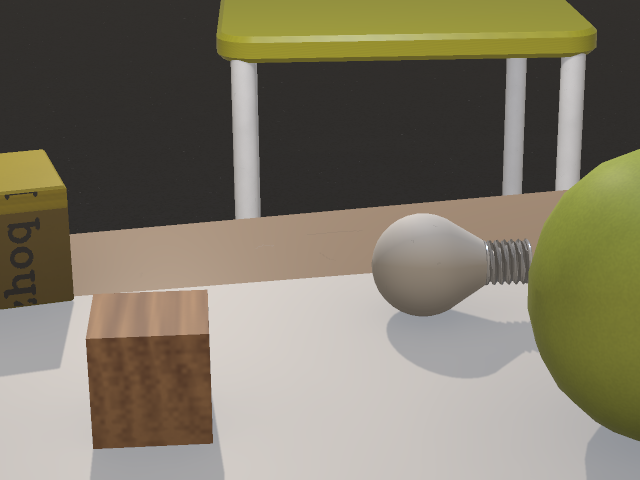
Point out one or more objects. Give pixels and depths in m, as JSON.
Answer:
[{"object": "bulb", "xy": [441, 264], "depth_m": 0.433}]

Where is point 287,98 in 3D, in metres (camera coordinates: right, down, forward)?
(-0.072, -0.313, 3.301)

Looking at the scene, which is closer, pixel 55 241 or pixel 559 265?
pixel 559 265

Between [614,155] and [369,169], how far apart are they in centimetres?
47.8

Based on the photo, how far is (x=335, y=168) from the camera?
2.788 meters

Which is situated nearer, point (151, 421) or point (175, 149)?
point (151, 421)

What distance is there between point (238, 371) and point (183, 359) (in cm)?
5.1

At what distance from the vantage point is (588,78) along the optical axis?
3453mm

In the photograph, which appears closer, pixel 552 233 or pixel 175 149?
pixel 552 233

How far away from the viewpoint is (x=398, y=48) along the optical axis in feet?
5.519

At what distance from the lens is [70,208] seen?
257.7 cm

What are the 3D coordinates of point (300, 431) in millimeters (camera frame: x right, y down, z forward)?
(-5, 49, 379)

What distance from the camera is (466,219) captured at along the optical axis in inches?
21.17

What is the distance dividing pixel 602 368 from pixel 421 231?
105 mm

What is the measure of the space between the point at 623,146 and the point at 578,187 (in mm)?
2609

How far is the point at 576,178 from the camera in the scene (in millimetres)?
1751

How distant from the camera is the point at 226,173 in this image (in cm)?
276.5

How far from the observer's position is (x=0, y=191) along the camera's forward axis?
447mm
